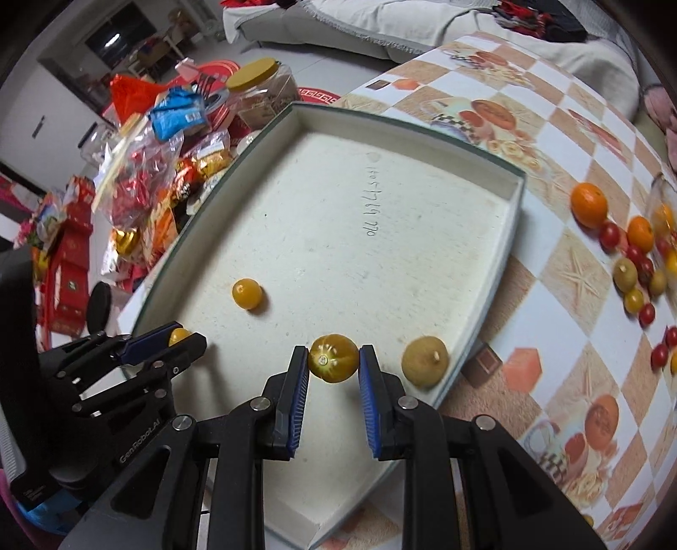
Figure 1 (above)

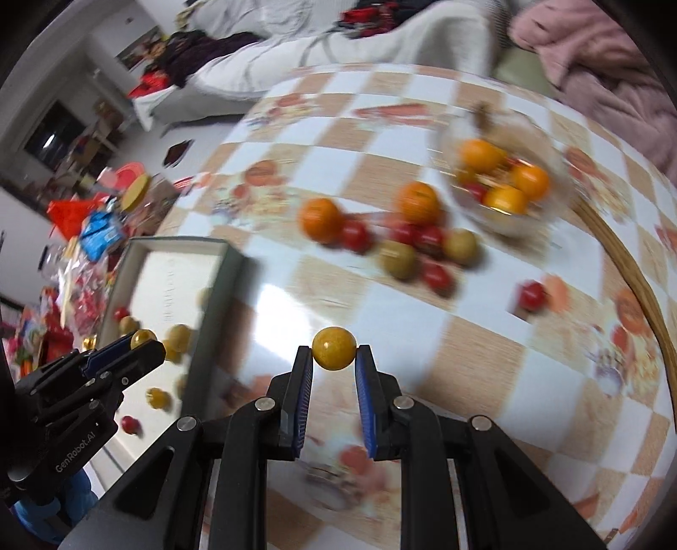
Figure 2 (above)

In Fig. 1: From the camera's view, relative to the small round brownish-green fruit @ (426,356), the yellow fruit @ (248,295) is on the left.
